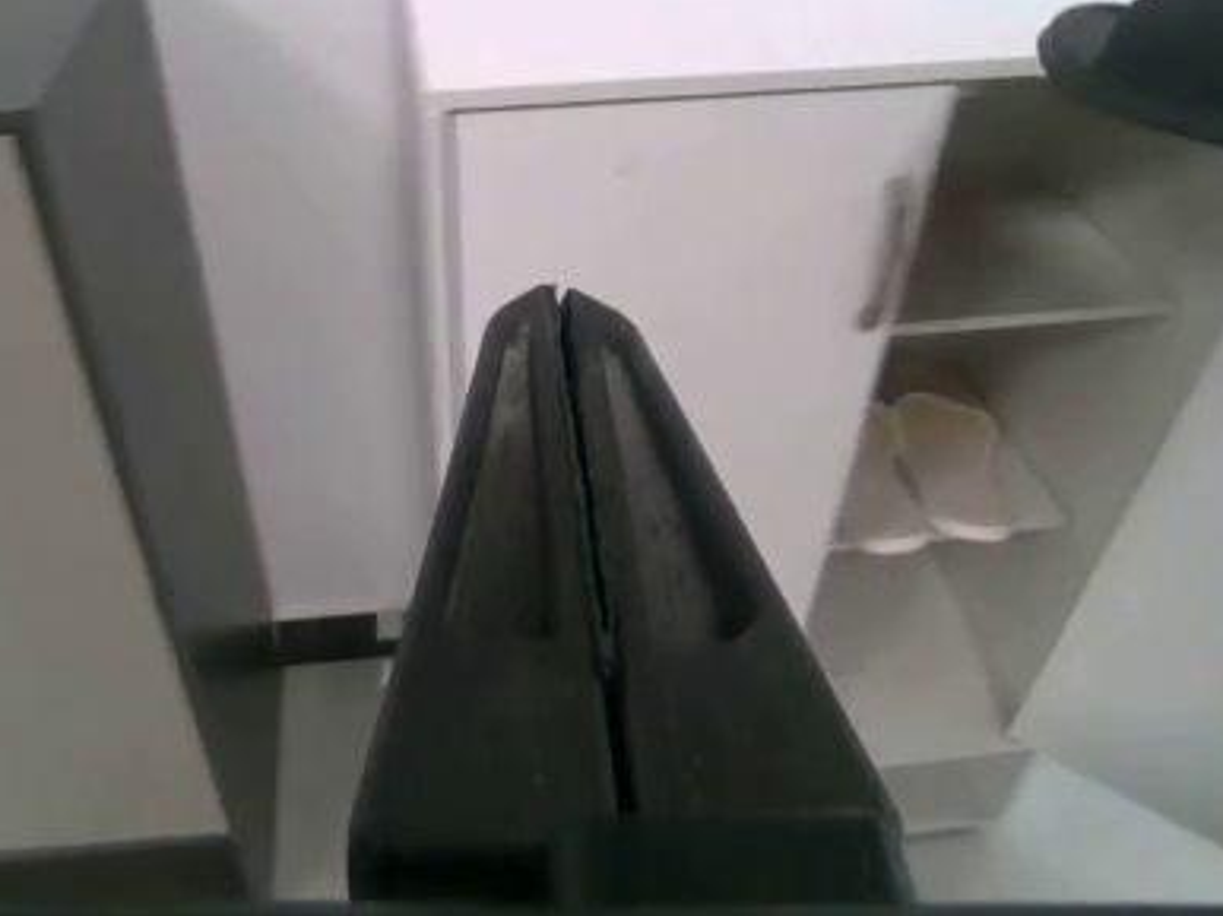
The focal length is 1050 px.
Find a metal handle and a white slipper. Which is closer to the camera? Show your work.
Metal handle: at (891, 242), depth ≈ 46.8 cm
White slipper: at (945, 432), depth ≈ 75.0 cm
Depths: 46.8 < 75.0
Closer to the camera: metal handle
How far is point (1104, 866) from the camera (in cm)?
83.9
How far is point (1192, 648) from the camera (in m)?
0.642
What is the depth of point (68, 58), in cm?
43.7
